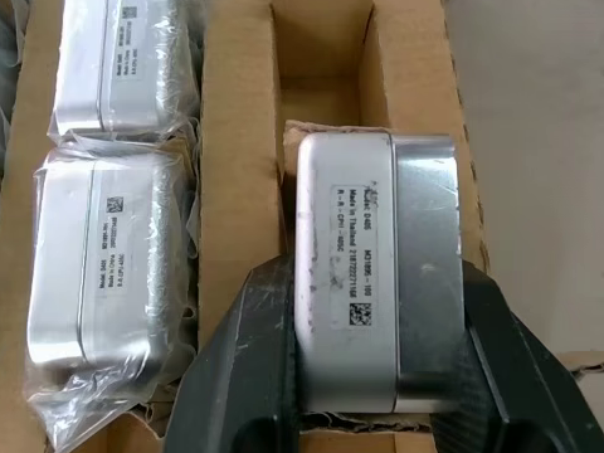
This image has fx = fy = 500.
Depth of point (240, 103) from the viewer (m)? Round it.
0.12
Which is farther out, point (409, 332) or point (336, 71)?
point (336, 71)
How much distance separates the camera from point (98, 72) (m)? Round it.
0.10
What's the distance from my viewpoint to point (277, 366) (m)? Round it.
0.06
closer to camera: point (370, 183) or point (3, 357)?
point (370, 183)
